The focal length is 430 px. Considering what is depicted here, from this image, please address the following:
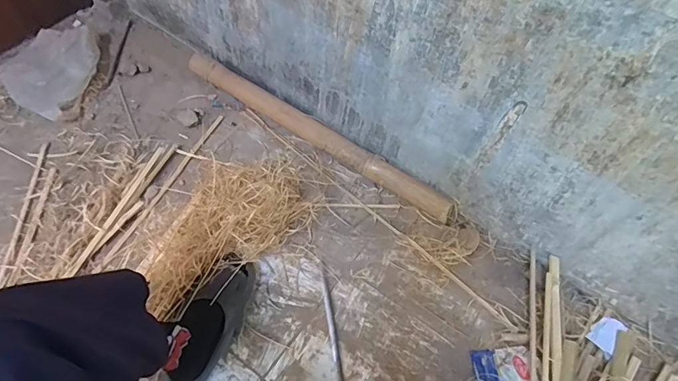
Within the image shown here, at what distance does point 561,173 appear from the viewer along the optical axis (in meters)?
0.862

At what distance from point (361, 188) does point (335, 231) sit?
156mm

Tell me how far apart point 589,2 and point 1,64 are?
1535mm

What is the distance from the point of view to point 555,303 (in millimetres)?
969

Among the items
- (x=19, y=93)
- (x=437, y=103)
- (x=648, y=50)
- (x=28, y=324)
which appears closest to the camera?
(x=28, y=324)

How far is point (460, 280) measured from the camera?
103.3 centimetres

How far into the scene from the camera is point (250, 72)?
1302 mm

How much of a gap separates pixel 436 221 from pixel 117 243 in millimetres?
776

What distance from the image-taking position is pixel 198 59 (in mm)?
1286

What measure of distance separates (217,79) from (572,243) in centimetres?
105.2

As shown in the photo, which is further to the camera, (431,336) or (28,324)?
(431,336)

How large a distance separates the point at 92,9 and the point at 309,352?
1.343 metres

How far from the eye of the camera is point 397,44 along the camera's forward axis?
0.891 meters

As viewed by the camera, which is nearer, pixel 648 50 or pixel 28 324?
pixel 28 324

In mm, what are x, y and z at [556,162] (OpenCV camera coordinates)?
(430, -55, 854)

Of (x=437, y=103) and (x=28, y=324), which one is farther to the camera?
(x=437, y=103)

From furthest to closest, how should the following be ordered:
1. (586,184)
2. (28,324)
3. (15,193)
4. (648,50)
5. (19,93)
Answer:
(19,93), (15,193), (586,184), (648,50), (28,324)

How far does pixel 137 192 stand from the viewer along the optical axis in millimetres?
1066

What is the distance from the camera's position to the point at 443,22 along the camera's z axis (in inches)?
31.41

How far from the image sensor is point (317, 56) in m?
1.065

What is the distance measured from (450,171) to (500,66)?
0.330 m

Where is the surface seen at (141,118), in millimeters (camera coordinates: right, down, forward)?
(-559, -204, 1223)

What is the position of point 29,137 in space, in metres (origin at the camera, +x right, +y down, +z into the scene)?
(-0.831, -0.144, 1.158)
